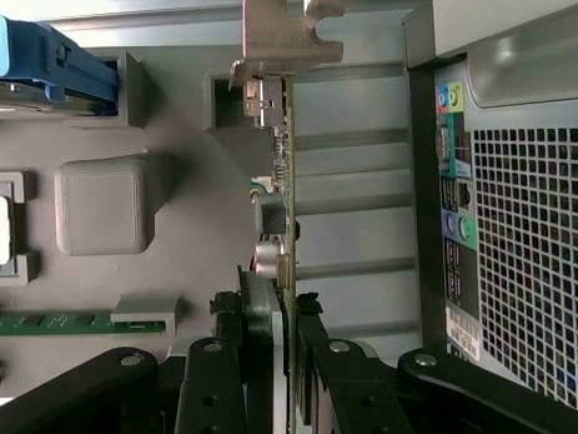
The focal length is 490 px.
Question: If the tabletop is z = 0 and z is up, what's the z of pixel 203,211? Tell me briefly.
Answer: Pixel 203,211 is 0.0 inches above the tabletop.

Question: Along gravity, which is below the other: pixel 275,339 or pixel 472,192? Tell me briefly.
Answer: The one that's lower is pixel 472,192.

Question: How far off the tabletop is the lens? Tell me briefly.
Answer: The camera is 11.7 inches above the tabletop.

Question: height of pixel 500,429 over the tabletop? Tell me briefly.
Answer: Measured up from the tabletop, pixel 500,429 is at 8.4 inches.

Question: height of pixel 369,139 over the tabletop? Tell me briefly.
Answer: Relative to the tabletop, the height of pixel 369,139 is 0.0 inches.

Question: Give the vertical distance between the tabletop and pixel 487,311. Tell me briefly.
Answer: Measured up from the tabletop, pixel 487,311 is at 2.4 inches.

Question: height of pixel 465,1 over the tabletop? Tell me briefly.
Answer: Pixel 465,1 is 3.4 inches above the tabletop.

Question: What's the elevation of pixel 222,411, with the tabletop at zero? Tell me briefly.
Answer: Relative to the tabletop, the height of pixel 222,411 is 8.5 inches.

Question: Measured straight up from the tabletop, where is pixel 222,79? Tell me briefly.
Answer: Measured up from the tabletop, pixel 222,79 is at 1.6 inches.

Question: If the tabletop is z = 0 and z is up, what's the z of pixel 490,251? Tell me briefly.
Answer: Relative to the tabletop, the height of pixel 490,251 is 2.5 inches.

